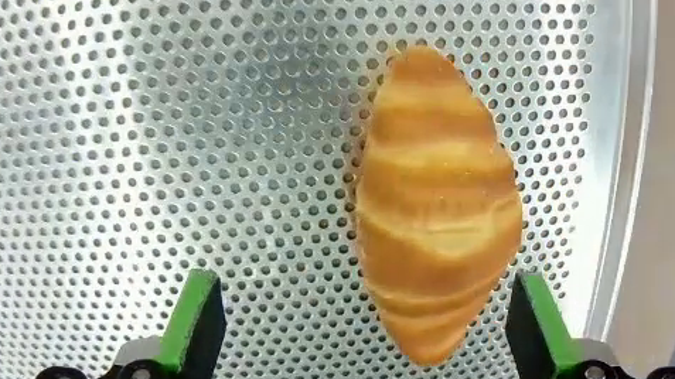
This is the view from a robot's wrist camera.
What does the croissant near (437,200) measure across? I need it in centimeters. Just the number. 6.4
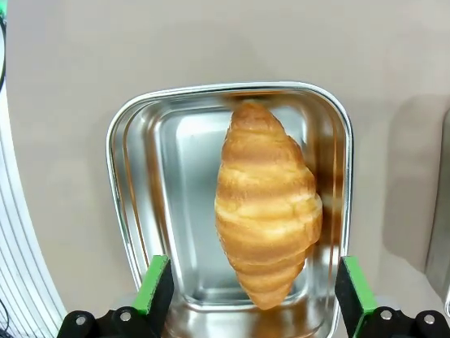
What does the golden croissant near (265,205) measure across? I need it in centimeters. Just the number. 6.5
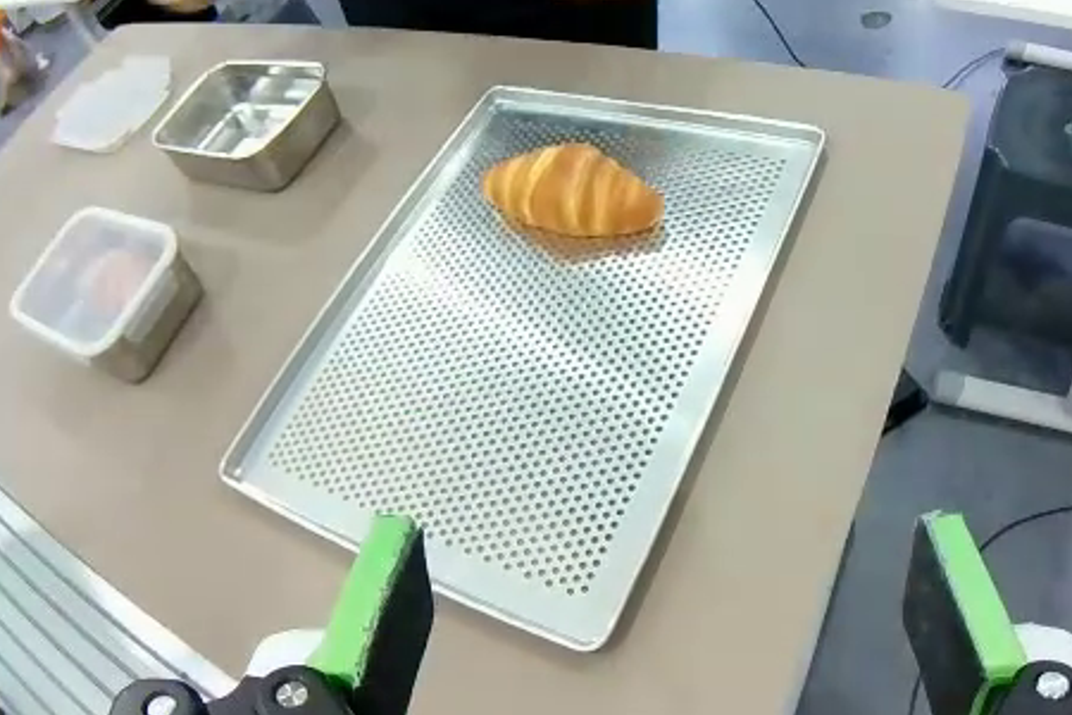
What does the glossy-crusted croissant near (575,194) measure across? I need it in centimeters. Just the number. 7.1
